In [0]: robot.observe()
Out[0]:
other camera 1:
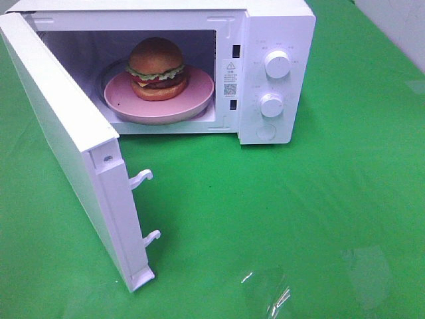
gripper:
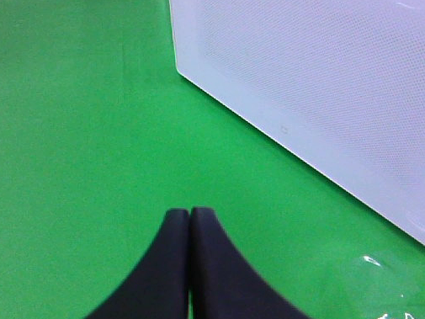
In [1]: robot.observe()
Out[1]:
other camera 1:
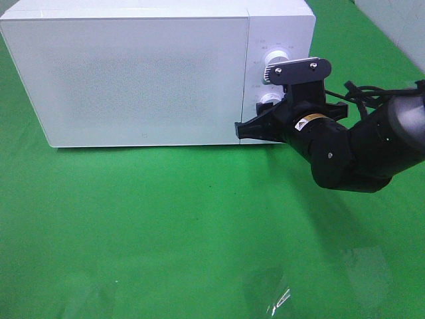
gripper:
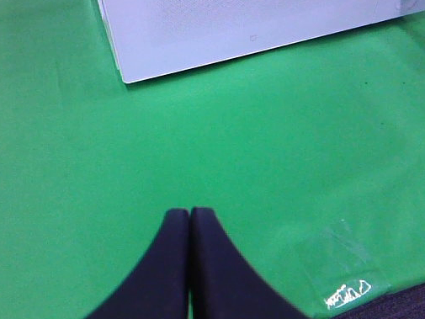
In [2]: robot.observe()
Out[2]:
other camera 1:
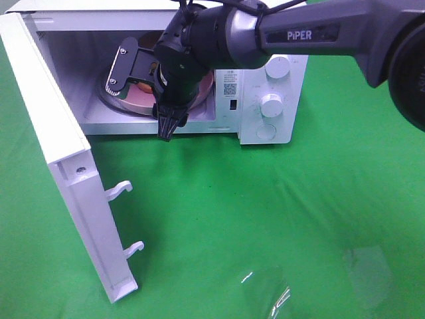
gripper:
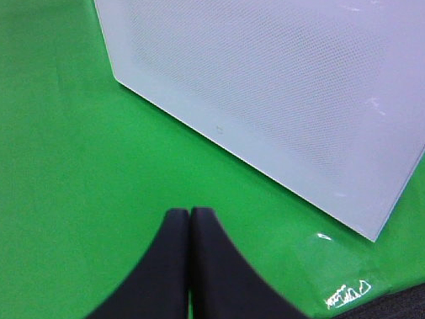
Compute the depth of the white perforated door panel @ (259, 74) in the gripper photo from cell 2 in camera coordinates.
about 33 centimetres
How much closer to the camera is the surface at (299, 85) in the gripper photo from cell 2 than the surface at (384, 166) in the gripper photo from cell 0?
6 centimetres
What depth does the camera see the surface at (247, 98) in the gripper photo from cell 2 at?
about 36 centimetres
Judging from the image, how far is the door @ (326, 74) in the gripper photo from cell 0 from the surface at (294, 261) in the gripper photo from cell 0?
about 17 centimetres
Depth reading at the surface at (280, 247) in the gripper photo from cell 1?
about 41 centimetres
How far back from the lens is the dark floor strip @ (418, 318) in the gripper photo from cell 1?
about 37 centimetres
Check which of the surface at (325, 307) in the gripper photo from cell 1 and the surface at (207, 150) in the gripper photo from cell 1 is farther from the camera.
the surface at (207, 150) in the gripper photo from cell 1
